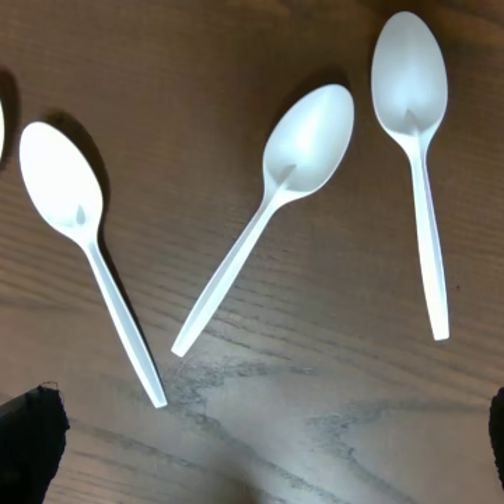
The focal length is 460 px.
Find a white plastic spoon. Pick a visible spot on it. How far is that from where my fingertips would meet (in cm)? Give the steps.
Where the fingertips would meet: pixel (267, 413), depth ≈ 9.5 cm
White plastic spoon: pixel (307, 142), depth ≈ 23.0 cm
Forward = object depth − fingertip depth = 23.0 − 9.5 = 13.5 cm
Right of the fingertips ≈ 1.9 cm
Down from the fingertips ≈ -9.0 cm
Total distance = √(forward² + right² + down²) = √(13.5² + 1.9² + (-9.0)²) = 16.3 cm
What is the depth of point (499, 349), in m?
0.249
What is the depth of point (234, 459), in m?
0.264
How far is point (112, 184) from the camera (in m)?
0.248
